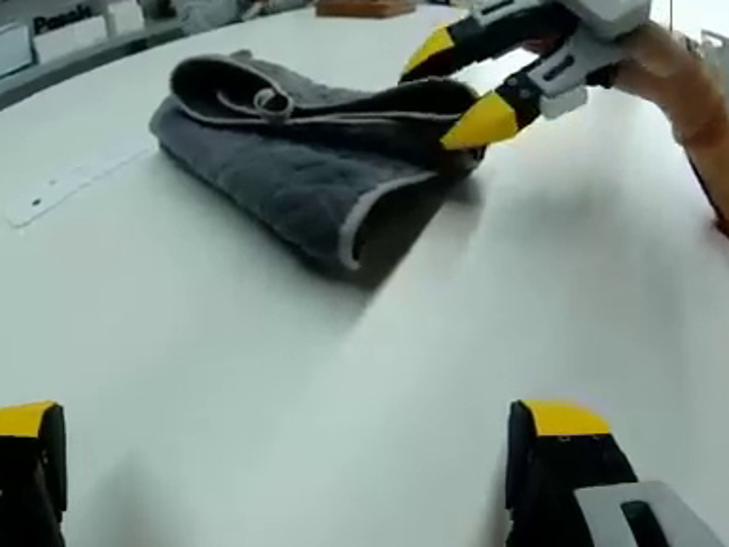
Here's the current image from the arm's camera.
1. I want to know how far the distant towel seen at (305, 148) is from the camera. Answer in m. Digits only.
0.237
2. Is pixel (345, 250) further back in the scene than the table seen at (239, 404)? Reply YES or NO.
YES.
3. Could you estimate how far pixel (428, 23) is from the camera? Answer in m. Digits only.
1.011
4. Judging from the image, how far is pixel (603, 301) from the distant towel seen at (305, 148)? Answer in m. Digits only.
0.203
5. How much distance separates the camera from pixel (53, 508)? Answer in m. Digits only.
0.058
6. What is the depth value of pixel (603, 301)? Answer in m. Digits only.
0.205
